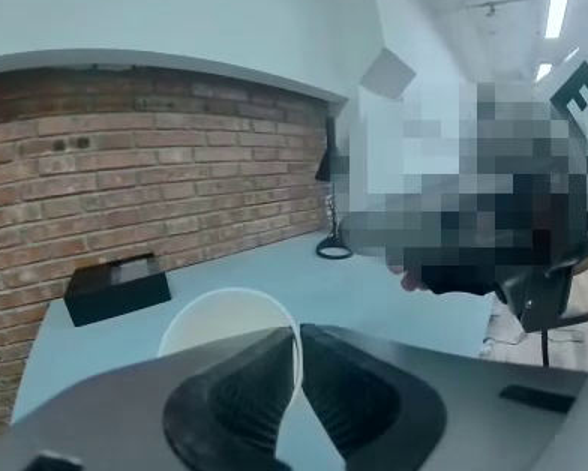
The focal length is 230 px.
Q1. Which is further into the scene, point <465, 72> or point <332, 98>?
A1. It would be point <465, 72>.

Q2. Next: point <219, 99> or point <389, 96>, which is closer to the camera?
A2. That would be point <219, 99>.

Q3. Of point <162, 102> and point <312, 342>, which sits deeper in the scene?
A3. Point <162, 102> sits farther back.

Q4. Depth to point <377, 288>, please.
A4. Its depth is about 58.3 cm.

